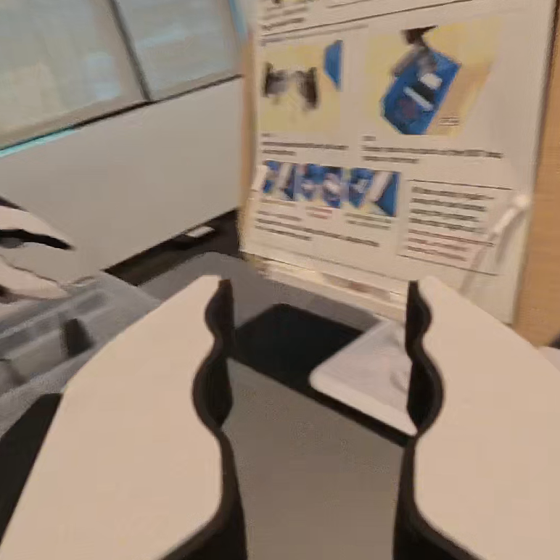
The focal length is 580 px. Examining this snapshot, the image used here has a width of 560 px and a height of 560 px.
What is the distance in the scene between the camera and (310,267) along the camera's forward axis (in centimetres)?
48.6

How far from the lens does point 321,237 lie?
0.476 metres

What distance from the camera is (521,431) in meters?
0.081

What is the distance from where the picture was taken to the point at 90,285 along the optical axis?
754 mm

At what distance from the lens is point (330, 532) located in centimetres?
41.6

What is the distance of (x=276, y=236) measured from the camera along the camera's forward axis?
1.711 ft

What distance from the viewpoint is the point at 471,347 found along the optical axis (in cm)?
10.0
